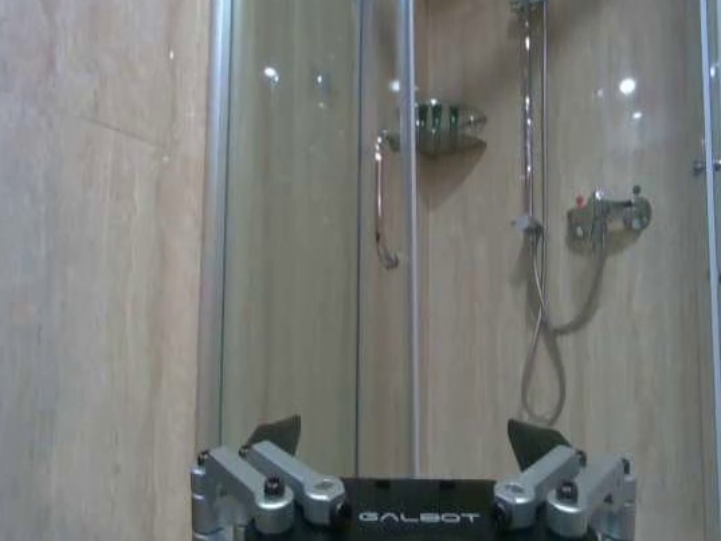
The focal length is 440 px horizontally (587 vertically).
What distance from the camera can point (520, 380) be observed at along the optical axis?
4.190 ft

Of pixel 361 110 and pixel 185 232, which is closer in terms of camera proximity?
pixel 361 110

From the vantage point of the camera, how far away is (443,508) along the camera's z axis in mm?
137

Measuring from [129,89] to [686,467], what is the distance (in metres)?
1.345

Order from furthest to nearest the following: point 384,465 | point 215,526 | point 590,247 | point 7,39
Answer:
point 590,247 > point 7,39 > point 384,465 > point 215,526

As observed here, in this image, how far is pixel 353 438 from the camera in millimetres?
633

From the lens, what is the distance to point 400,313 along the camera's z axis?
63.2 centimetres

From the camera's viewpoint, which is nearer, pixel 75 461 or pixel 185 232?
pixel 75 461

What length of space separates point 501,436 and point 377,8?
994 mm

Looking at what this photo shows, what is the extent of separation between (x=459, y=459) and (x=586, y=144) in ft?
2.636

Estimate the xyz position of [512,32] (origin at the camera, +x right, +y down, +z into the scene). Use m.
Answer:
(0.484, -0.565, 1.381)

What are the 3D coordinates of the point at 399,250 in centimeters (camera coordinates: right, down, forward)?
(5.9, -2.2, 64.5)

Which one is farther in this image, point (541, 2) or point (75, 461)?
point (541, 2)

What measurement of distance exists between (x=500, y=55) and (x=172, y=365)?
46.85 inches

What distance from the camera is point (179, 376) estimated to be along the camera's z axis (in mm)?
829

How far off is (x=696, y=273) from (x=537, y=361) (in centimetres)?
42.4

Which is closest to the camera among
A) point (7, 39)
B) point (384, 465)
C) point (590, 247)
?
point (384, 465)

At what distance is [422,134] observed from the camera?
137.7cm

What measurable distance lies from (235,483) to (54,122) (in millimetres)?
737

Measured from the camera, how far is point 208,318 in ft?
2.809

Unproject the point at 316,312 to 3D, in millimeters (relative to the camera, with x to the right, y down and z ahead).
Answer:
(-69, 50, 706)

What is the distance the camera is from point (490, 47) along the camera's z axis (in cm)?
143.7

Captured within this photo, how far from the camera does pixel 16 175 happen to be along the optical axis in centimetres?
67.1
